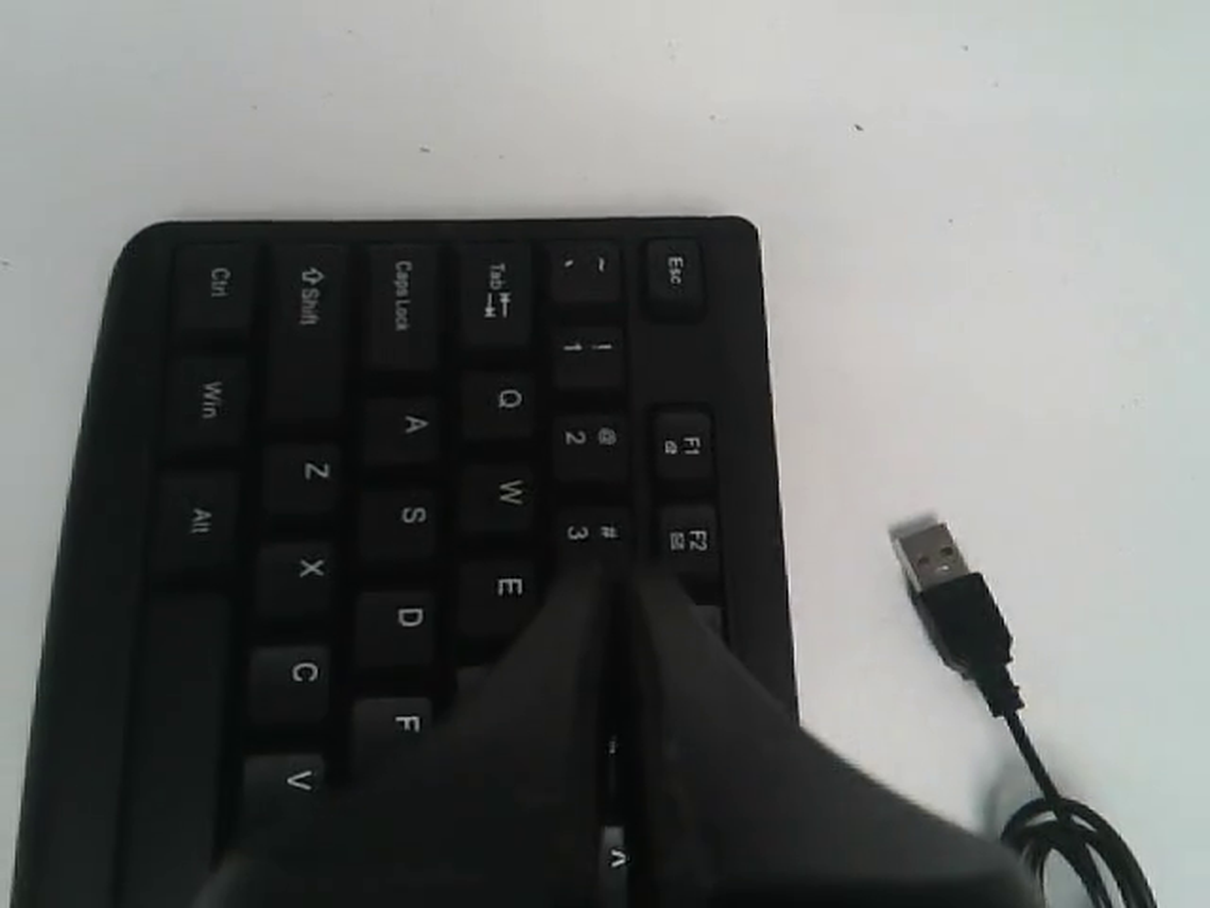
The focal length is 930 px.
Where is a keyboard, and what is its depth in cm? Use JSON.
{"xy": [360, 430], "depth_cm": 18.7}
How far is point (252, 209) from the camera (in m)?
0.223
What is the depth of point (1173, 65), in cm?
24.8
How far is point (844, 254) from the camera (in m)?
0.229
